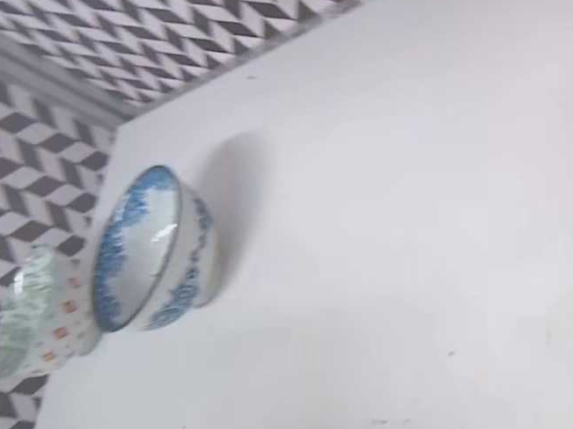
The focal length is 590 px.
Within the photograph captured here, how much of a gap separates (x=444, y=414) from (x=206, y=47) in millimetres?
436

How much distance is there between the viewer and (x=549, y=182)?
276mm

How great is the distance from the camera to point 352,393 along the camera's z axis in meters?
0.32

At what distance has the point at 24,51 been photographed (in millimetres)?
719

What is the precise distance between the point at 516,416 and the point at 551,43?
7.47 inches

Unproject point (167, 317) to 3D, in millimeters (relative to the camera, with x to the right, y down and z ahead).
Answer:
(-77, 70, 443)

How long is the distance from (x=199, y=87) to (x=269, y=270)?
0.29 meters

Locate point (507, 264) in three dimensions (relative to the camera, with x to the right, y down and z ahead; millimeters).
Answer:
(109, 22, 277)

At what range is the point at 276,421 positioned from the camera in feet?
1.18

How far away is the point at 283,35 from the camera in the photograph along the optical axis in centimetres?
55.5

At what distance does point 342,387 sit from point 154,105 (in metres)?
0.46

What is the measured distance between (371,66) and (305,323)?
175mm

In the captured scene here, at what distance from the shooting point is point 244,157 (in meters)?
0.52

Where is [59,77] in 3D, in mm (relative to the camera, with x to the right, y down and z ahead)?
(-219, -123, 733)

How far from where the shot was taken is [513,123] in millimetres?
309

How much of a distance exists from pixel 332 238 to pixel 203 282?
10.8 cm

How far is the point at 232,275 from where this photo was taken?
1.506ft

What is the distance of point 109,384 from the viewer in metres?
0.55
